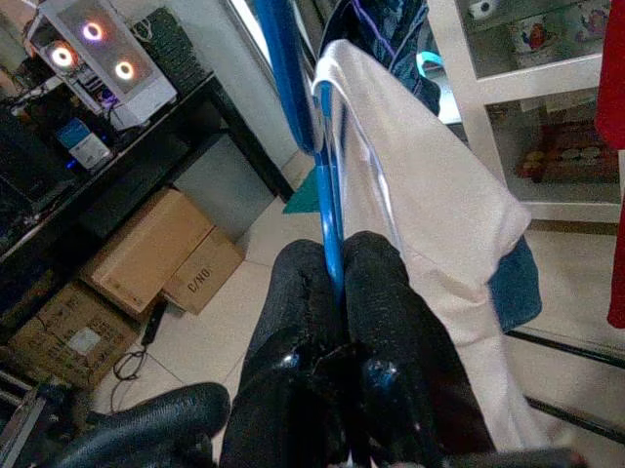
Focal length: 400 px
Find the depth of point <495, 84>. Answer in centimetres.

90 cm.

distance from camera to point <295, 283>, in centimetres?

Roughly 7 cm from the viewpoint.

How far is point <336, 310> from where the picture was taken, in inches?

I'd estimate 3 in.

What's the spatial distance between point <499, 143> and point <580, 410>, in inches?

Around 25 in.

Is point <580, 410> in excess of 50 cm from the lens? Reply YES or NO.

YES.

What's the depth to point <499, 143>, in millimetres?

Point <499, 143> sits about 1026 mm away.

